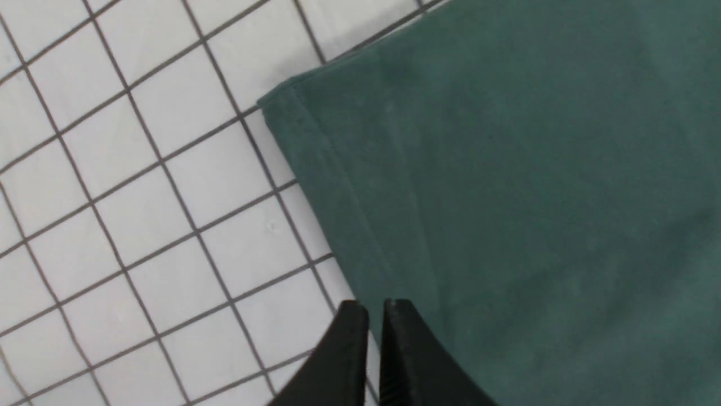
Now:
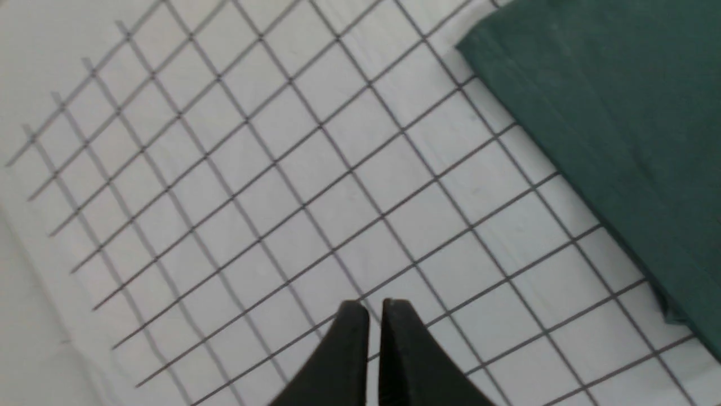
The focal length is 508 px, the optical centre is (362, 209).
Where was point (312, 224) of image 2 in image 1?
[200, 262]
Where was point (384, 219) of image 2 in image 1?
[308, 271]
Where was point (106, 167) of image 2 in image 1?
out of view
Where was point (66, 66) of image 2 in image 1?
out of view
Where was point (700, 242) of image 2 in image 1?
out of view
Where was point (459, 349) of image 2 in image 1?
out of view
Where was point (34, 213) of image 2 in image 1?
out of view
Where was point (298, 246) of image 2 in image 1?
[178, 291]
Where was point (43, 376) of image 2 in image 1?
out of view
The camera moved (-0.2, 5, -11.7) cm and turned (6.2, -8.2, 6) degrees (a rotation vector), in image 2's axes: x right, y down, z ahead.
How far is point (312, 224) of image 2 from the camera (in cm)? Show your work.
In image 1: (200, 262)
Lens distortion: small
Without the rotation = (200, 262) rotated by (-6.2, 8.2, -6) degrees = (284, 328)
Parallax in y = 328 - 224 = 104 px
Pixels from centre = 328 - 209 = 119 px
Depth = (focal length · move down - pixels from centre · move ahead) / parallax = (508 · 5 - 119 · (-11.7)) / 104 = (2540 - (-1392.3)) / 104 = 3932.3 / 104 = 37.8 cm
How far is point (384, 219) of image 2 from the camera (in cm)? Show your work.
In image 1: (308, 271)
Lens distortion: small
Without the rotation = (308, 271) rotated by (-6.2, 8.2, -6) degrees = (390, 329)
Parallax in y = 329 - 219 = 110 px
Pixels from centre = 329 - 209 = 120 px
Depth = (focal length · move down - pixels from centre · move ahead) / parallax = (508 · 5 - 120 · (-11.7)) / 110 = (2540 - (-1404)) / 110 = 3944 / 110 = 35.9 cm
